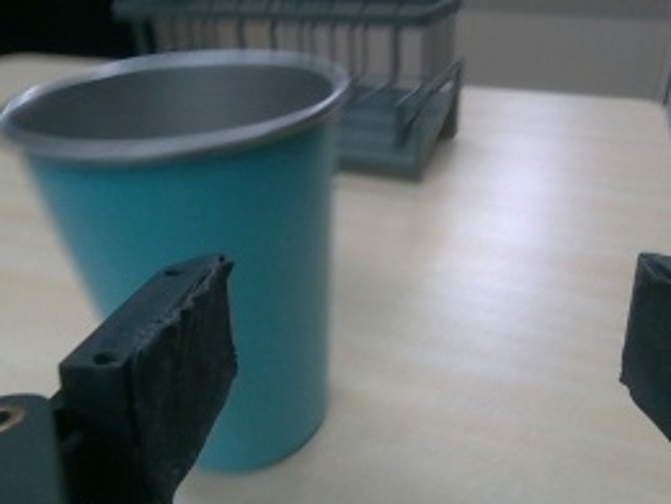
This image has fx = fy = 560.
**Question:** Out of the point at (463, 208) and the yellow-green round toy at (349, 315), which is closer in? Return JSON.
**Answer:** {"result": null}

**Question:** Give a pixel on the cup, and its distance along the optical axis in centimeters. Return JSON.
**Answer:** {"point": [187, 236], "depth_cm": 13.1}

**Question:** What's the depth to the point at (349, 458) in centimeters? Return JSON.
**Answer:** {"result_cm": 18.3}

